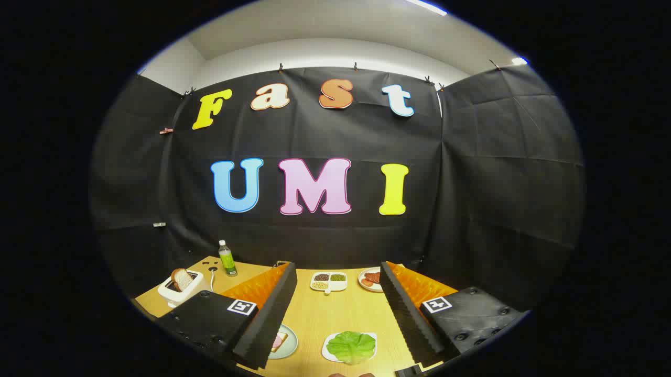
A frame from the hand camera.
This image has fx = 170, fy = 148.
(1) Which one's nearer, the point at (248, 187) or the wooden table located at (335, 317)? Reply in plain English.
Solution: The closer one is the wooden table located at (335, 317).
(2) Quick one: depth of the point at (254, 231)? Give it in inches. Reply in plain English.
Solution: Maybe 32.8 inches.
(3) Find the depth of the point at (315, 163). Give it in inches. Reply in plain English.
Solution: That's 32.8 inches.
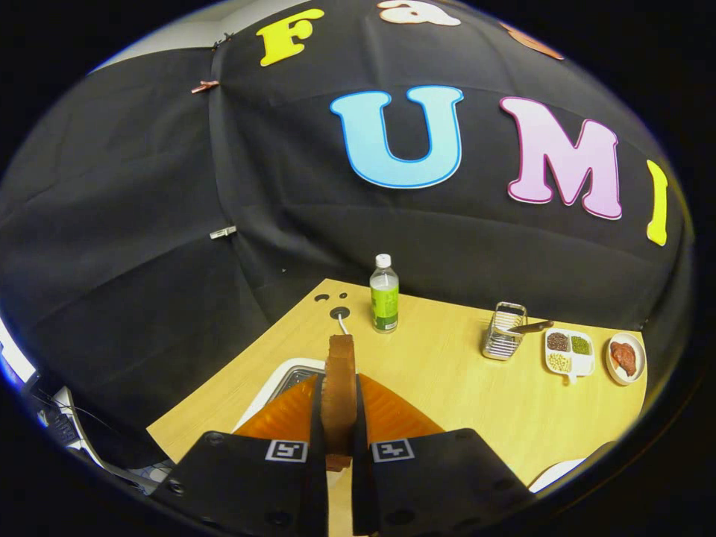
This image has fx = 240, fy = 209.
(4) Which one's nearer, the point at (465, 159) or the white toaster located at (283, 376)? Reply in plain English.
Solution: The closer one is the white toaster located at (283, 376).
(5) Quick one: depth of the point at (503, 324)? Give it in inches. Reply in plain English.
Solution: Maybe 17.5 inches.
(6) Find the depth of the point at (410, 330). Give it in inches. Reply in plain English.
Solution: That's 22.9 inches.
